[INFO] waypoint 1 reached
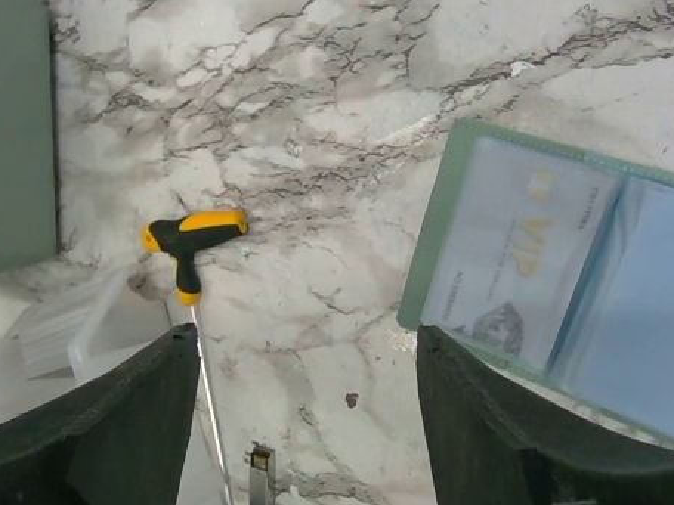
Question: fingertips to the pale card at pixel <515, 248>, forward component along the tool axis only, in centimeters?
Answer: 8.7

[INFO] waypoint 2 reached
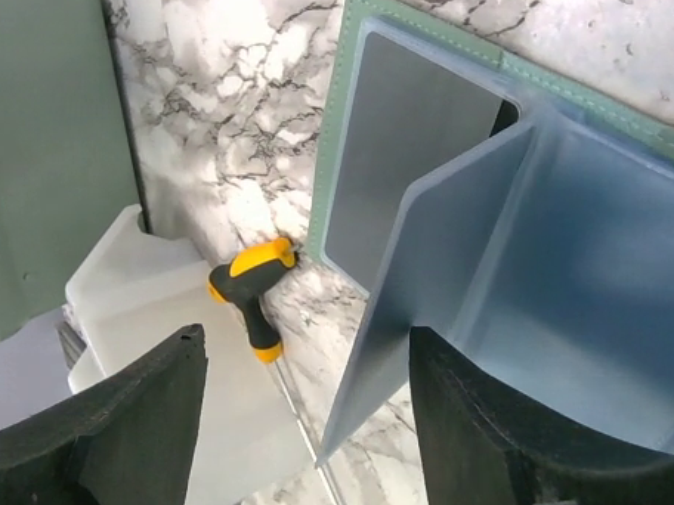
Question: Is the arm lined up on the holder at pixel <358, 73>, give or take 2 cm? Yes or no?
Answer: No.

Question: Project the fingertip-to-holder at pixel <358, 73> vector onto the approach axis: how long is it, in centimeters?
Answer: 7.8

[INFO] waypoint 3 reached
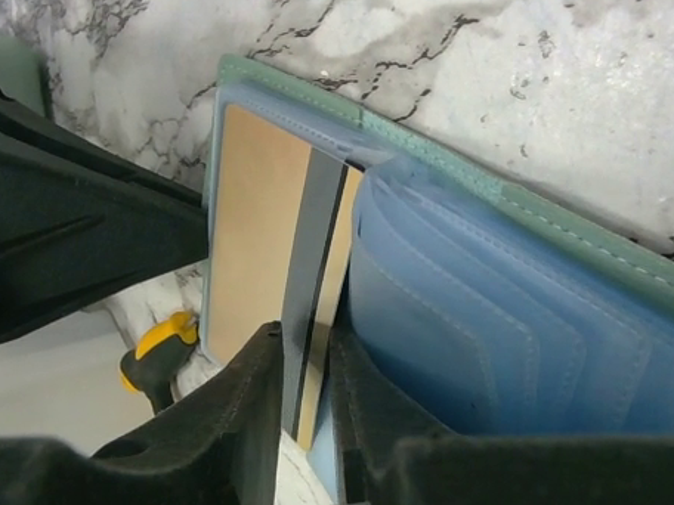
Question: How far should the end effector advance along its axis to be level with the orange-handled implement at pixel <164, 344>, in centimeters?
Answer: 4.4

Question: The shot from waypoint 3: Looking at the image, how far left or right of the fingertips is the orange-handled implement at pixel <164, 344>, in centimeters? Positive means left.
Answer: 6.0

